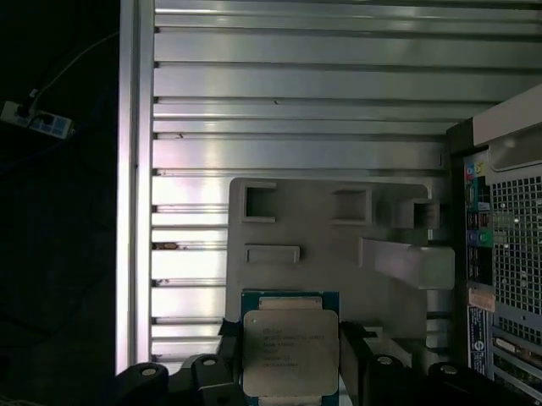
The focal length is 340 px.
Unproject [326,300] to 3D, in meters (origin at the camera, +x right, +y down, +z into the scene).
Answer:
(0.027, 0.044, 0.159)

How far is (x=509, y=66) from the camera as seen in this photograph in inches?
15.03

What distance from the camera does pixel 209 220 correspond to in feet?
1.19

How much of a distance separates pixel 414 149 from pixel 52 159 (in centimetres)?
120.6

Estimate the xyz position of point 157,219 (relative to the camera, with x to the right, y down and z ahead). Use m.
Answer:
(-0.120, 0.012, 0.361)

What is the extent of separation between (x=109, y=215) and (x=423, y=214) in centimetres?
107.7

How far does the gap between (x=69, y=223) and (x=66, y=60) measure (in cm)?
58.1

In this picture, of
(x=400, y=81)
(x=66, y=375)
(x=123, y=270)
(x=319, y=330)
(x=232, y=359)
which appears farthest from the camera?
(x=66, y=375)

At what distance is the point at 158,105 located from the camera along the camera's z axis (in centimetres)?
36.4

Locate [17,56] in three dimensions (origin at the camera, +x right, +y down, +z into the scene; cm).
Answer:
(-89.4, -53.8, 117.6)

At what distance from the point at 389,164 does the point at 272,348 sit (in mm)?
283

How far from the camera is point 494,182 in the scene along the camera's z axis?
12.36 inches

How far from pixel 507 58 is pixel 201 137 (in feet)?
1.19

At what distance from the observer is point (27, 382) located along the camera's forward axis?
1.14 m

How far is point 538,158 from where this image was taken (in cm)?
26.4

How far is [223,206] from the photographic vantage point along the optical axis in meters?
0.36

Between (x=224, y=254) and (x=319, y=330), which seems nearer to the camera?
(x=319, y=330)

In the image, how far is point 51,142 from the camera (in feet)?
3.78

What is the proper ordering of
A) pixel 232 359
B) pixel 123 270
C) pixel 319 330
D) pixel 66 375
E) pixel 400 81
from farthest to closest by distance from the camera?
pixel 66 375
pixel 400 81
pixel 123 270
pixel 319 330
pixel 232 359

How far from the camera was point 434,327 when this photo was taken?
0.37 metres

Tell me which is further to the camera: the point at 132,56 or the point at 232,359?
the point at 132,56

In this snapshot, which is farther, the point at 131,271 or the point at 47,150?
the point at 47,150

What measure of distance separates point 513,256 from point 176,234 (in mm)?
321
